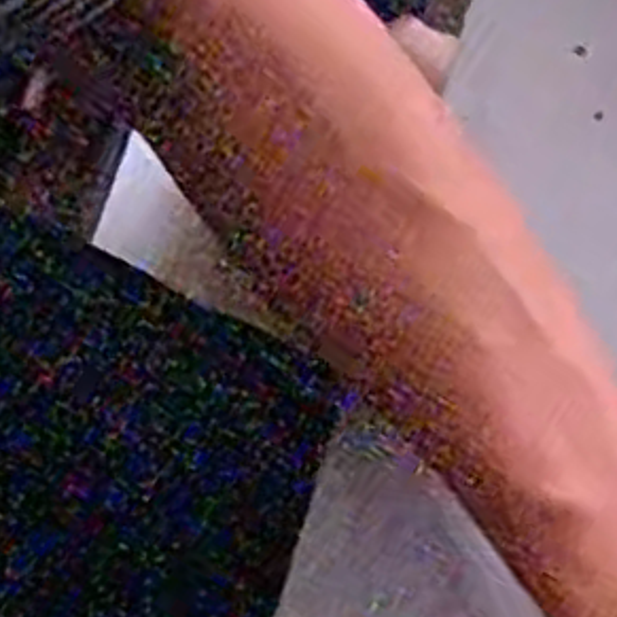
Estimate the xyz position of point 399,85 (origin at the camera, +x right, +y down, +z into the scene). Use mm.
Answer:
(21, -51, 296)

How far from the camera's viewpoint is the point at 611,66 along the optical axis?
1.671 feet

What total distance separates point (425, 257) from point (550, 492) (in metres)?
0.059

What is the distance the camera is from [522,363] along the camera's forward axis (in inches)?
10.80

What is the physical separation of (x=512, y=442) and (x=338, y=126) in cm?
8.0

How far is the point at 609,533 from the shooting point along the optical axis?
256 mm

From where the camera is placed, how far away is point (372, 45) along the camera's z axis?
0.299 m

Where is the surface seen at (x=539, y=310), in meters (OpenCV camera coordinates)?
(0.052, 0.000, 0.282)

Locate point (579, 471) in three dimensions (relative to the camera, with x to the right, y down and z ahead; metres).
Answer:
(0.058, 0.035, 0.263)

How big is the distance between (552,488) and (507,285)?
49 mm

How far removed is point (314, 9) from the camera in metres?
0.297

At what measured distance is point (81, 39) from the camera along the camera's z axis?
0.276 m

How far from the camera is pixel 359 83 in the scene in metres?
0.289

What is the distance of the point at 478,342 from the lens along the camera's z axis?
0.897ft

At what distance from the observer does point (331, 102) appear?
11.21 inches
